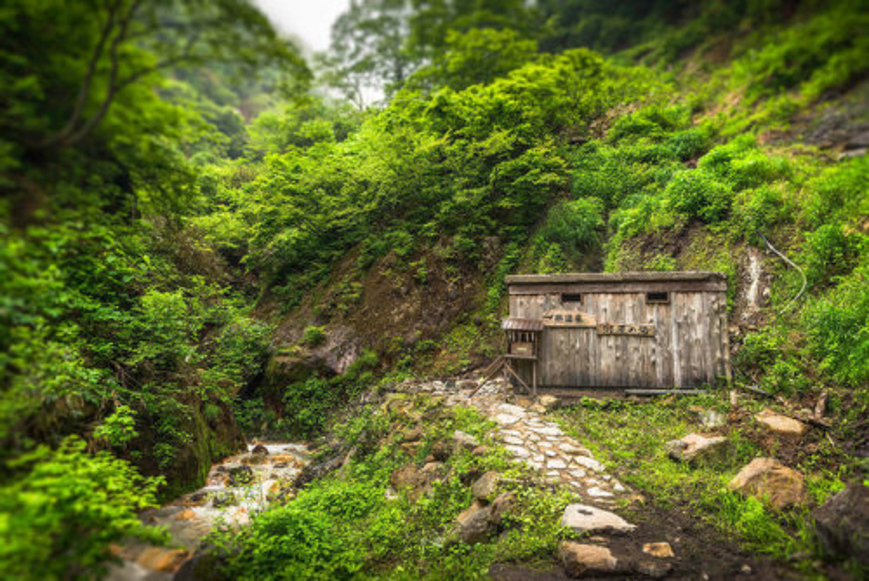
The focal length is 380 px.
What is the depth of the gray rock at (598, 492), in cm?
486.3
